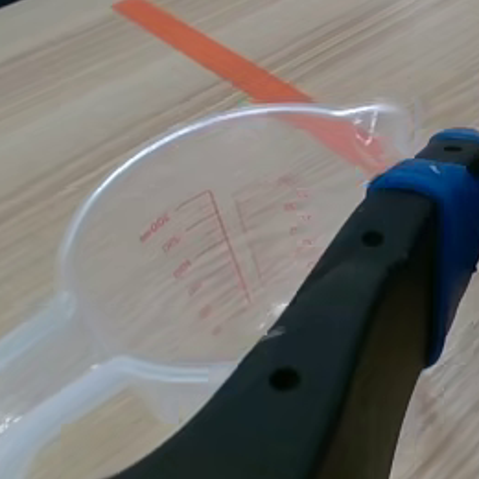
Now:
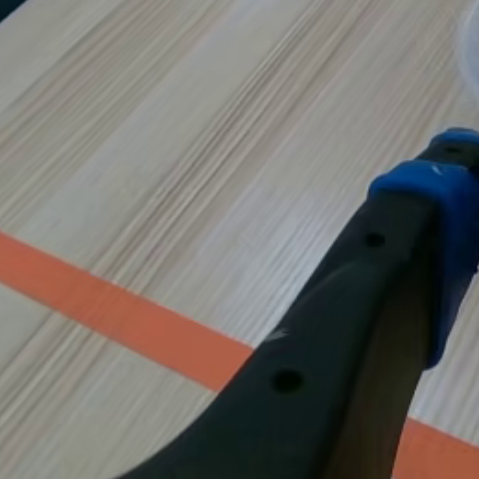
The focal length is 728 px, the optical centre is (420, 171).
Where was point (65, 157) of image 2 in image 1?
out of view
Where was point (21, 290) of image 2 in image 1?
[203, 64]
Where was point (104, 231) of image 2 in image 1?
[273, 45]
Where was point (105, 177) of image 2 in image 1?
[284, 16]
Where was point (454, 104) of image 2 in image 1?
out of view
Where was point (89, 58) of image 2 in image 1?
out of view
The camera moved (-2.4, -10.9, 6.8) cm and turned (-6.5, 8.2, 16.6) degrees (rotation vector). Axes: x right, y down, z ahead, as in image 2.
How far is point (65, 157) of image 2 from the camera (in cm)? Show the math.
In image 1: out of view, so can't triangulate
Estimated depth ≈ 36.0 cm
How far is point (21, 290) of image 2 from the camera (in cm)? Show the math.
In image 1: (203, 64)
Lens distortion: too large to triangulate
Estimated depth ≈ 30.8 cm
